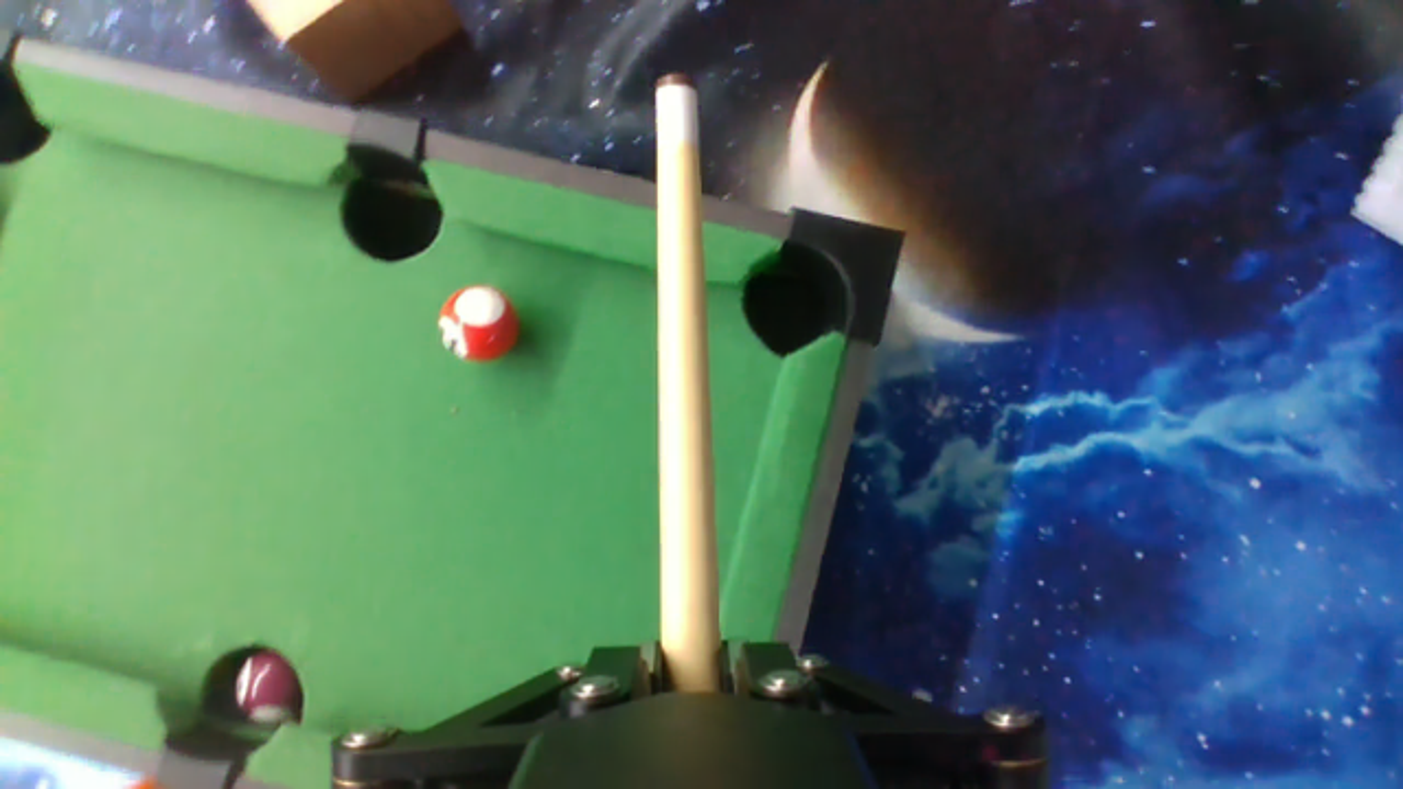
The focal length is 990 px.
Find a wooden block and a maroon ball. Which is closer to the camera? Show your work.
Wooden block: pixel (358, 40), depth ≈ 37.1 cm
Maroon ball: pixel (266, 687), depth ≈ 33.3 cm
Depths: 33.3 < 37.1
Closer: maroon ball
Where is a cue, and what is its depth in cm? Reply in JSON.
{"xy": [689, 610], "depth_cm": 16.5}
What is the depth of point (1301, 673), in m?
0.38
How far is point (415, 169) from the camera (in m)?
0.33
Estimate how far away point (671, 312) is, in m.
0.19
